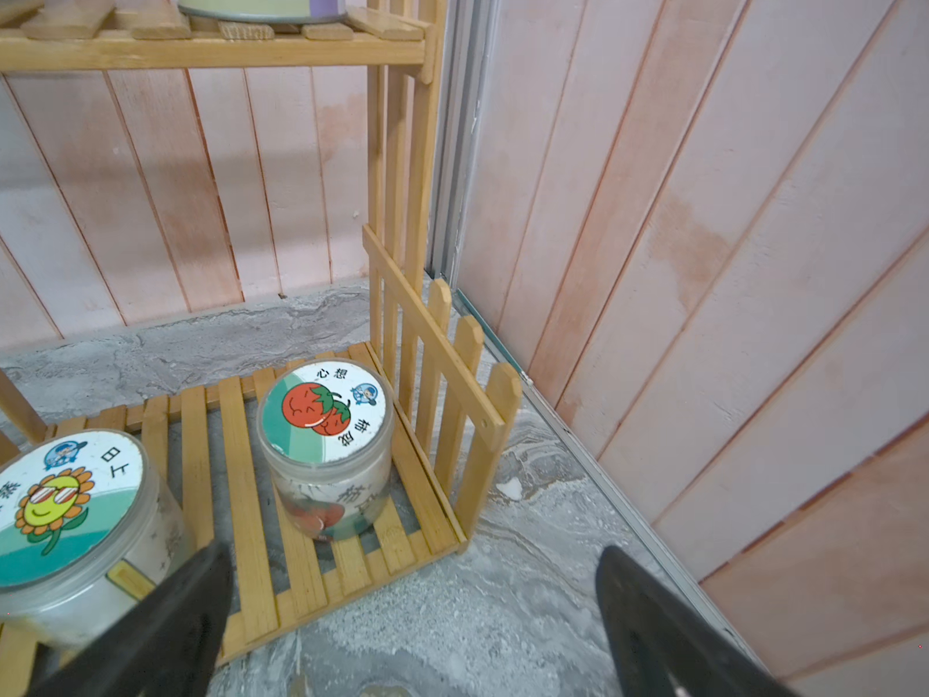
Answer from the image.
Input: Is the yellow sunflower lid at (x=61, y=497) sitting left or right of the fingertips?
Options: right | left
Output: left
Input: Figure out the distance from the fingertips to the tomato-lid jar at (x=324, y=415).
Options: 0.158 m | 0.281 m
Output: 0.158 m
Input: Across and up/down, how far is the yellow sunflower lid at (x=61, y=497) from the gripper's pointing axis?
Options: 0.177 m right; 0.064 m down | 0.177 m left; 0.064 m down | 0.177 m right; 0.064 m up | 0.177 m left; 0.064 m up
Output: 0.177 m left; 0.064 m down
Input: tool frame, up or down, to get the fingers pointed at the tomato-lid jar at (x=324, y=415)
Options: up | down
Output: down
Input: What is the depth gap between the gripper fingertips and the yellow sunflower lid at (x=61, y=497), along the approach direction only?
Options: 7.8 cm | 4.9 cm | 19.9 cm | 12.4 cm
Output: 7.8 cm
